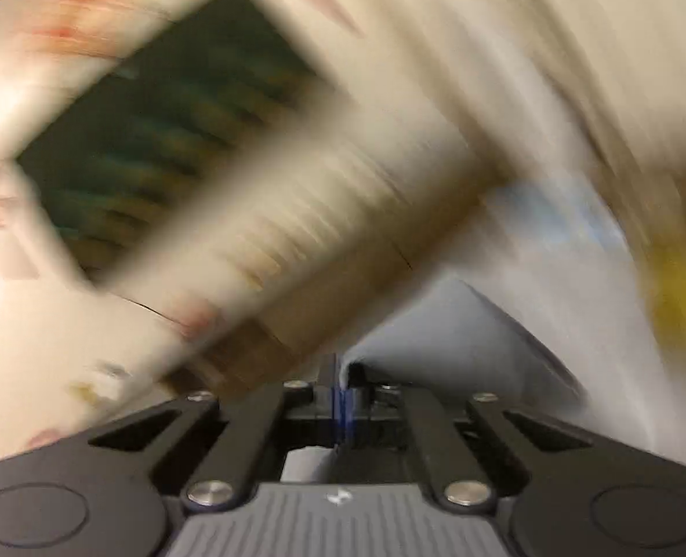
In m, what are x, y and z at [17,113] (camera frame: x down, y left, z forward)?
(-0.788, 1.599, 1.547)

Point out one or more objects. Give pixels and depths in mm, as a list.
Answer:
- blurred dark wall hanging (176, 133): 1632 mm

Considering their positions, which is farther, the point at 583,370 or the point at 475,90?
the point at 475,90

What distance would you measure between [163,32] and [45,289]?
1330 millimetres

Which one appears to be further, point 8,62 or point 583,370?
point 8,62

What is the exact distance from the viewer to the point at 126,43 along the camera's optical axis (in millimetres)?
1592

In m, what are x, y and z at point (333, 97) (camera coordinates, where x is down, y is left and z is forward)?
(-0.799, 0.040, 1.787)

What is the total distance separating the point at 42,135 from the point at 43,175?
7.19 inches

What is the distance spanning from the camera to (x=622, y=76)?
132.0cm

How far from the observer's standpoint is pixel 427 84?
1890mm

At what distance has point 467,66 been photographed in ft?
5.229

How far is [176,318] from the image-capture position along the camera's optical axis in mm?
1895

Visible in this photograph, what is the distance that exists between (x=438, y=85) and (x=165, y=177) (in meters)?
1.332

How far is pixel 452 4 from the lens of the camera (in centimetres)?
142.7

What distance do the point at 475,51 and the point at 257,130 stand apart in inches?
37.89

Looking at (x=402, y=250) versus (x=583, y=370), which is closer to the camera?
(x=583, y=370)

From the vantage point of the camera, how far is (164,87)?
5.187 feet

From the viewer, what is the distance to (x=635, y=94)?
1.320 metres
